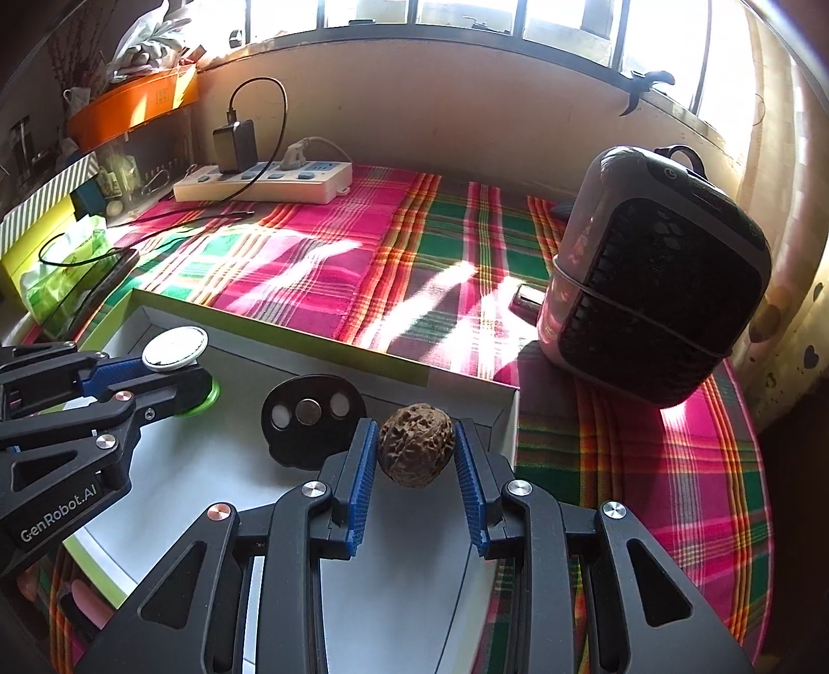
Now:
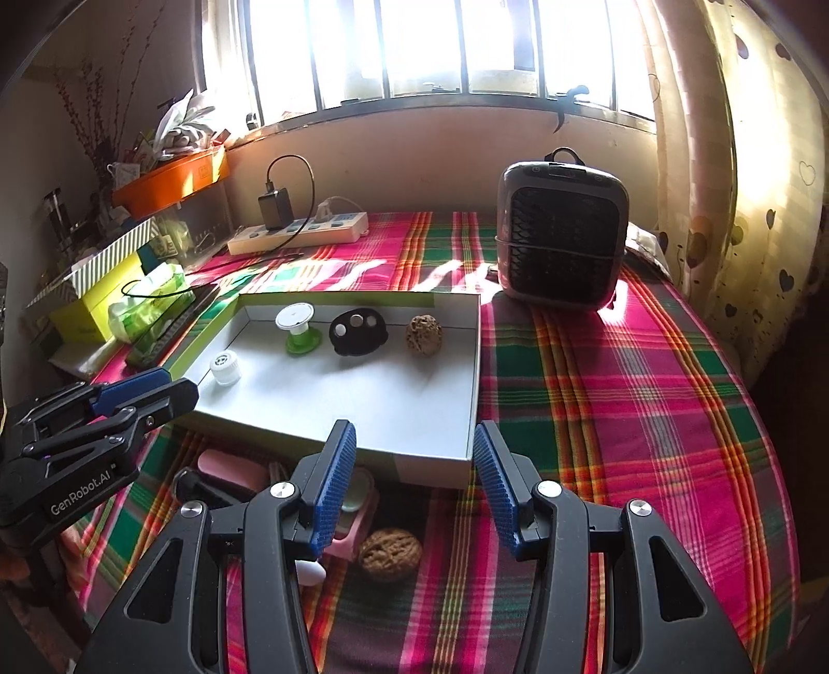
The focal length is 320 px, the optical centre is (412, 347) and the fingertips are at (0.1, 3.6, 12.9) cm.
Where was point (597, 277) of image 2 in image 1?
[688, 373]
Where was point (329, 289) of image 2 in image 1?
[264, 285]
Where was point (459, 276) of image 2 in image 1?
[472, 296]
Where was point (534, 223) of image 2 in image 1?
[636, 265]
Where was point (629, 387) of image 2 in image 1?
[675, 547]
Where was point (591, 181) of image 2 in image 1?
[742, 229]
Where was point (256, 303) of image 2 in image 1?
[154, 306]
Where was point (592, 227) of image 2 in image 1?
[714, 300]
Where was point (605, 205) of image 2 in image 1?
[748, 275]
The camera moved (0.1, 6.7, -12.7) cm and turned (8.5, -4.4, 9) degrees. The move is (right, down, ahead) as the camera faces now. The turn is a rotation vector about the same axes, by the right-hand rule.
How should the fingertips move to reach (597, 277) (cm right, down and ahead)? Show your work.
Match in image 1: (688, 373)
Lens distortion: too large to triangulate
Depth by eye ≈ 23.5 cm
Right of the camera ≈ 15.8 cm
Down from the camera ≈ -6.0 cm
Offset = (right, down, depth) - fingertips = (15.8, -6.0, 23.5) - (0.1, 3.6, 12.9) = (15.7, -9.6, 10.6) cm
Would the fingertips close on that exact spot? no
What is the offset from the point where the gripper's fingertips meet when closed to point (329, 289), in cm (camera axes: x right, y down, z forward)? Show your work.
Match in image 1: (264, 285)
Lens distortion: small
With the camera's turn undone = (264, 285) rotated by (-8.5, 4.4, -9) degrees = (291, 355)
Shift in y = 355 - 289 = 66 px
Pixels from centre = 355 - 347 = 8 px
Depth = (focal length × move down - pixels from centre × move ahead) / shift = (320 × 6.7 - 8 × (-12.7)) / 66 = (2144 - (-101.6)) / 66 = 2245.6 / 66 = 34.0 cm
Right of the camera ≈ -9.1 cm
Down from the camera ≈ -6.4 cm
Offset = (right, down, depth) - fingertips = (-9.1, -6.4, 34.0) - (0.1, 3.6, 12.9) = (-9.2, -10.0, 21.1) cm
Would the fingertips close on that exact spot? no
